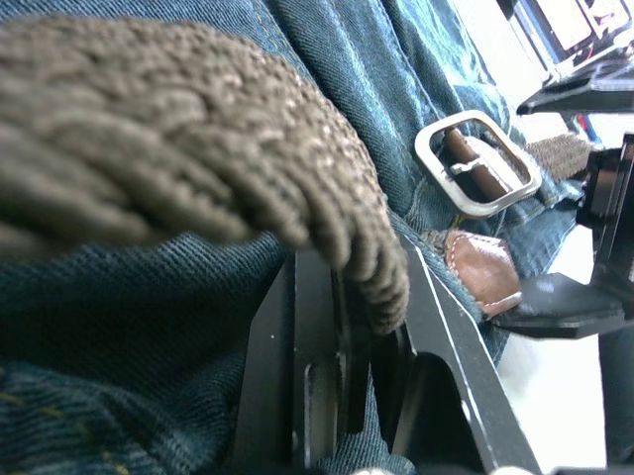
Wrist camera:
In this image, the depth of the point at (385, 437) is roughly 6.5 centimetres.
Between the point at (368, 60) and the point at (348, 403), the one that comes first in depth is the point at (348, 403).
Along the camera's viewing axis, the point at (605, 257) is 15.5 centimetres out.
